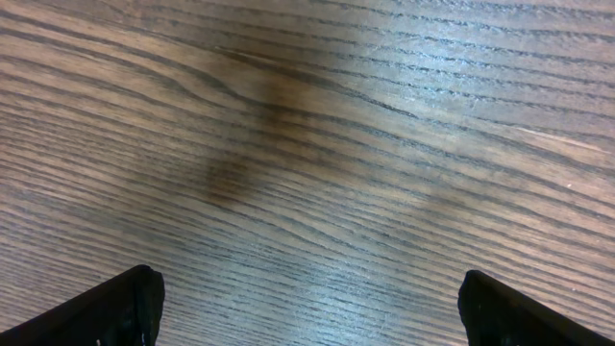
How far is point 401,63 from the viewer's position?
108 mm

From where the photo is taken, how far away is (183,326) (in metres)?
0.138

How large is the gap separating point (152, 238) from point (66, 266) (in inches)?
1.70

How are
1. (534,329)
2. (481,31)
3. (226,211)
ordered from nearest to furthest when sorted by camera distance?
(534,329)
(481,31)
(226,211)

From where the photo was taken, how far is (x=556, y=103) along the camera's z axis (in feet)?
0.352

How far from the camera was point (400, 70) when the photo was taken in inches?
4.25

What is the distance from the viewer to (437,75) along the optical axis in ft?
0.353

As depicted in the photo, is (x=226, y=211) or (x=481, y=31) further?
(x=226, y=211)

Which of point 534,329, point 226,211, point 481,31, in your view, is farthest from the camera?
point 226,211

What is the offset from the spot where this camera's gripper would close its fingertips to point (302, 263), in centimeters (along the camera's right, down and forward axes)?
(-0.2, 0.3, 3.2)

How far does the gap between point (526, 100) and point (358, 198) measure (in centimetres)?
6.8

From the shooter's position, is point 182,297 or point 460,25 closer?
point 460,25

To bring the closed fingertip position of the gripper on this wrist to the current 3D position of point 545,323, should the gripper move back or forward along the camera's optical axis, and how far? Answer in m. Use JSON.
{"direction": "back", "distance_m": 0.032}

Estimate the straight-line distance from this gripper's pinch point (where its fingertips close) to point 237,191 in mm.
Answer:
46

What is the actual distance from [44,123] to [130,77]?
0.041 m

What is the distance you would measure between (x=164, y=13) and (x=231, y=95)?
0.117 ft

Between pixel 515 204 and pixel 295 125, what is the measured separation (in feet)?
0.287

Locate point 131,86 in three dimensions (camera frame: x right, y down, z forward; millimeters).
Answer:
(-66, -32, 115)

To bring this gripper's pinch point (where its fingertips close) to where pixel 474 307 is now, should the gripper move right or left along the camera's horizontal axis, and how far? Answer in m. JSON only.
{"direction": "right", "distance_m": 0.048}

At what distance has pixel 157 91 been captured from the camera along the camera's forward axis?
0.115m

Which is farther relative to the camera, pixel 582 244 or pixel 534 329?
pixel 582 244

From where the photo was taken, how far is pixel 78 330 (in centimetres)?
6.4

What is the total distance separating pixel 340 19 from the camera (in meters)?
0.105

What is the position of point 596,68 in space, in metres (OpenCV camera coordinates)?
(0.097, -0.035, 0.104)

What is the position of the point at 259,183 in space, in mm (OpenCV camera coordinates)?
(-19, 4, 121)

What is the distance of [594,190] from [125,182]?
0.178 metres

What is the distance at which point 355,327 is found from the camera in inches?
5.24
